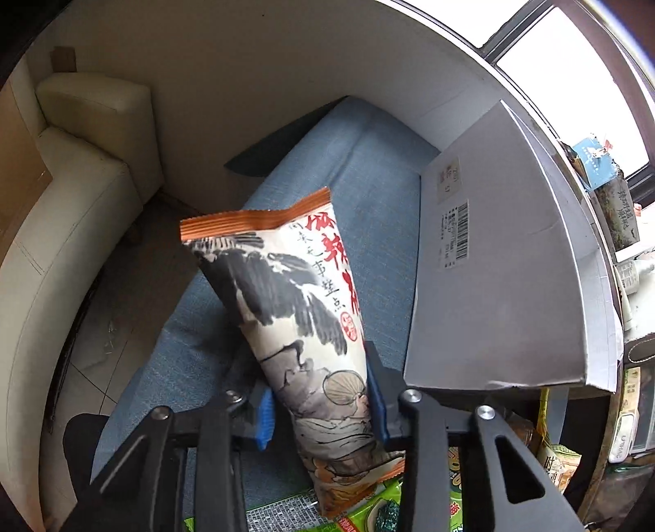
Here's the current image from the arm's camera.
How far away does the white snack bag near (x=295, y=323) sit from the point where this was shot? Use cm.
The depth is 8.3 centimetres.
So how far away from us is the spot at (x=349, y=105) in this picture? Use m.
That's 0.231 metres.
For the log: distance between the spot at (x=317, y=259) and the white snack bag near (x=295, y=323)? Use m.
Close to 0.024 metres.
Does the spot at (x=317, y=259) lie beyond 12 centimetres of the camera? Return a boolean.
False
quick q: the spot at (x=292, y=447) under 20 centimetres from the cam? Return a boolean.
True
